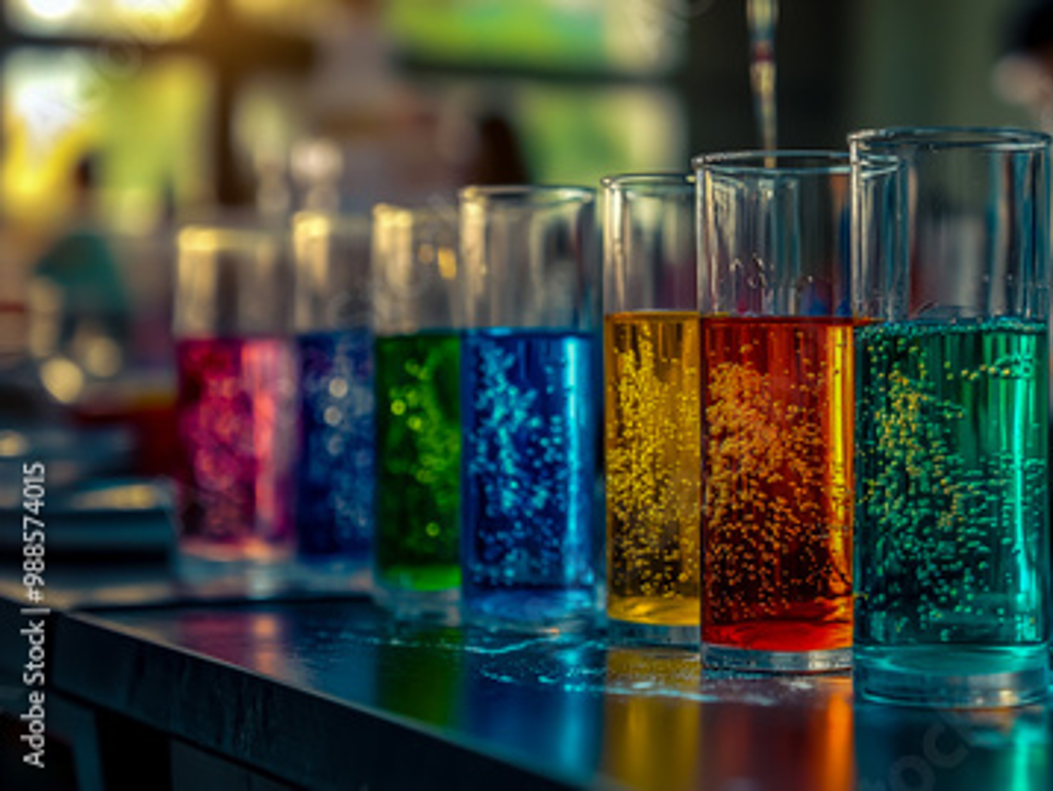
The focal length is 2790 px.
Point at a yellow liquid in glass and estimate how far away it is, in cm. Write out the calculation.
Pixel: (654, 466)
Opposite edges: (651, 313), (657, 624)
Size in pixels = √((657 - 651)² + (624 - 313)²) = 311 px
Physical size ≈ 9.9 cm
Distance = focal length · physical size / size in pixels = 2790 · 9.9 / 311 = 88.8 cm
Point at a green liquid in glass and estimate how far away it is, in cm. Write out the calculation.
Pixel: (951, 486)
Opposite edges: (939, 671), (951, 324)
Size in pixels = √((951 - 939)² + (671 - 324)²) = 347 px
Physical size ≈ 9.7 cm
Distance = focal length · physical size / size in pixels = 2790 · 9.7 / 347 = 78.0 cm
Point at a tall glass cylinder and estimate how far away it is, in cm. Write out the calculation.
Pixel: (951, 419)
Opposite edges: (951, 130), (951, 701)
Size in pixels = 701 - 130 = 571 px
Physical size ≈ 15.9 cm
Distance = focal length · physical size / size in pixels = 2790 · 15.9 / 571 = 77.7 cm
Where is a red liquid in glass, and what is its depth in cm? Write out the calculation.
Pixel: (777, 483)
Opposite edges: (777, 319), (777, 648)
Size in pixels = 648 - 319 = 329 px
Physical size ≈ 9.8 cm
Distance = focal length · physical size / size in pixels = 2790 · 9.8 / 329 = 83.1 cm
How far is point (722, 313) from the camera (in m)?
0.83
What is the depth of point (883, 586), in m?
0.78
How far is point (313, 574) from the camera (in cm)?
110.5
